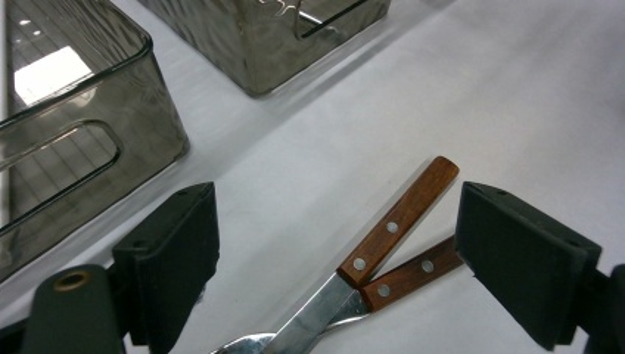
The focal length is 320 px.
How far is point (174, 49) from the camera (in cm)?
23.4
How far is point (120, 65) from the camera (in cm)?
12.2
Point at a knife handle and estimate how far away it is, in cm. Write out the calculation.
Location: (376, 247)
Endpoints: (388, 213), (409, 230)
Apparent size = sqrt((409 - 388)^2 + (230 - 213)^2) = 27 px
Real size: about 1.4 cm
Distance from the camera = focal length * real size / apparent size = 320 * 1.4 / 27 = 16.6 cm
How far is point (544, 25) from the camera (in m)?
0.28
